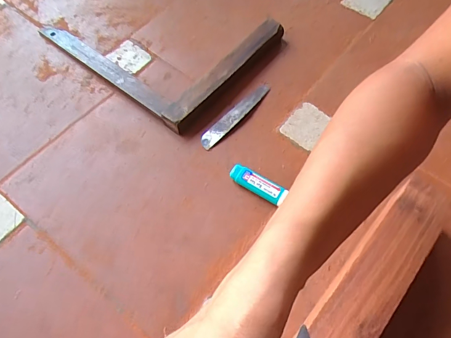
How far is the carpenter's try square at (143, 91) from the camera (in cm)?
55.8
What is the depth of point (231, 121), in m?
0.502
